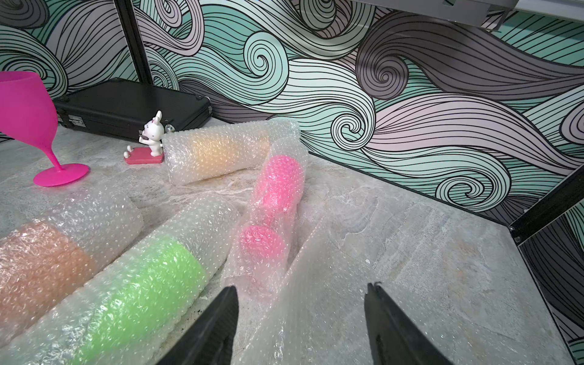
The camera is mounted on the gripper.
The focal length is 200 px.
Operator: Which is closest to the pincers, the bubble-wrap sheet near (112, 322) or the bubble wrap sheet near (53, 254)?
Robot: bubble-wrap sheet
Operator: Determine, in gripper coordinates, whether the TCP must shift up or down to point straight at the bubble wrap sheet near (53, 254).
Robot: down
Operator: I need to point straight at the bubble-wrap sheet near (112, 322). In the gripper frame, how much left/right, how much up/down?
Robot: left by 176 mm, then down by 111 mm
